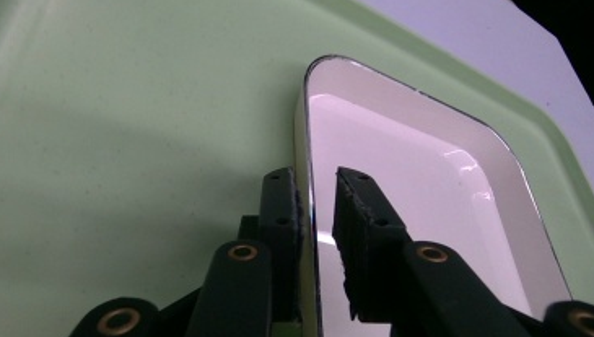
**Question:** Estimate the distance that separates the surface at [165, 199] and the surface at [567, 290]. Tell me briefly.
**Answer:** Measured point to point, the surface at [165, 199] and the surface at [567, 290] are 0.193 m apart.

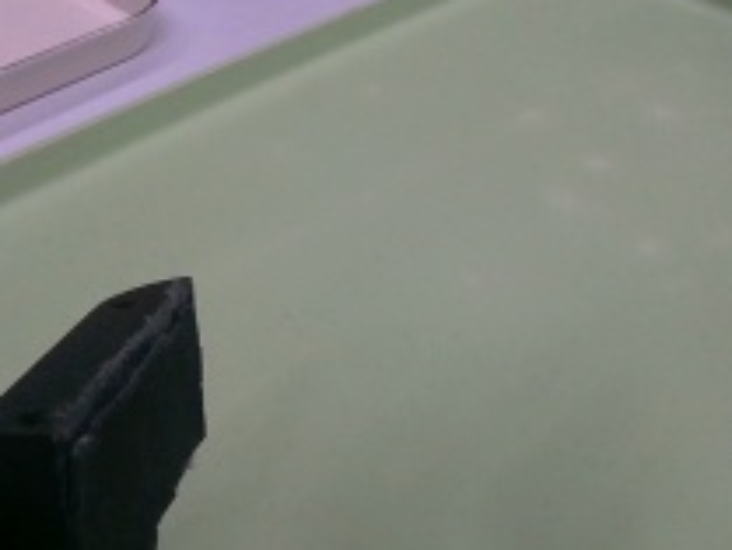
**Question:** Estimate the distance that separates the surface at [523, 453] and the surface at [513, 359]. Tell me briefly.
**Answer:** Measured point to point, the surface at [523, 453] and the surface at [513, 359] are 0.029 m apart.

